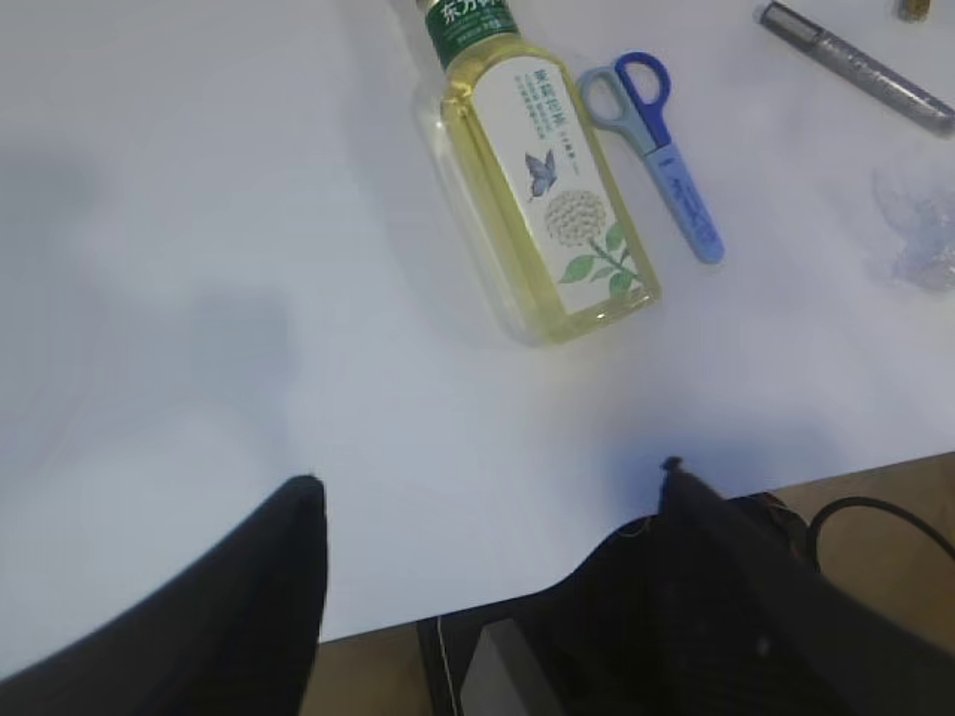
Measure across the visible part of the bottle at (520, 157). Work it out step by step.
Physical span ≈ 6.6 cm
Endpoints: (465, 181), (591, 129)
Apparent span = √((591 - 465)² + (181 - 129)²) = 136 px
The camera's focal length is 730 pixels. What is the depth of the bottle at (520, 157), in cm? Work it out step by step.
Distance from the camera = focal length × physical span / apparent span = 730 × 6.6 / 136 = 35.4 cm
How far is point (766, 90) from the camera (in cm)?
41.5
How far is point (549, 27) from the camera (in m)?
0.405
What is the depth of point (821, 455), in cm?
39.5
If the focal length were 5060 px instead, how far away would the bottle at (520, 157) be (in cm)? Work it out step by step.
Distance from the camera = focal length × physical span / apparent span = 5060 × 6.6 / 136 = 245.6 cm
